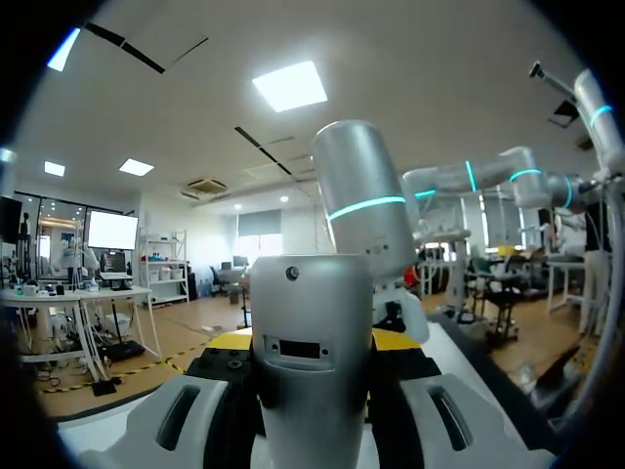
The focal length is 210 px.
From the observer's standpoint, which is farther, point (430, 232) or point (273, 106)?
point (273, 106)

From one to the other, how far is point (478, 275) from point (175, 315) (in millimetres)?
4757

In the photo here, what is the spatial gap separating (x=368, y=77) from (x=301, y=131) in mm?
1198

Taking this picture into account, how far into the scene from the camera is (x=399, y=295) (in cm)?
20.6

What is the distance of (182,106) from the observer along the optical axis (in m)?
1.53

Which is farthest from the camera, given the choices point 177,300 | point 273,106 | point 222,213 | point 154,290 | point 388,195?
point 222,213

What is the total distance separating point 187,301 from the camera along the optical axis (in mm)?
4166

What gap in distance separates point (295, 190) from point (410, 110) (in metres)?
2.97

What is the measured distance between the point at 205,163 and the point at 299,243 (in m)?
3.25

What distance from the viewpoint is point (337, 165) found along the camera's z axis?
21.6 centimetres

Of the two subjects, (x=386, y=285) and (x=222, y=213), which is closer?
(x=386, y=285)

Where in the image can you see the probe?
(312, 362)

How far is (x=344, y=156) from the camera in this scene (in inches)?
8.37

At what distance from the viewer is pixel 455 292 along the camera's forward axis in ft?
6.13

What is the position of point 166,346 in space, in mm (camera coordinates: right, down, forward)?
(-1781, 1235, 1729)

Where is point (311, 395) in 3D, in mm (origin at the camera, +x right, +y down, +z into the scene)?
(-2, 61, 66)

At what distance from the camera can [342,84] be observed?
1.59 m

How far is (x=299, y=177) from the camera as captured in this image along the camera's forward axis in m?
4.04
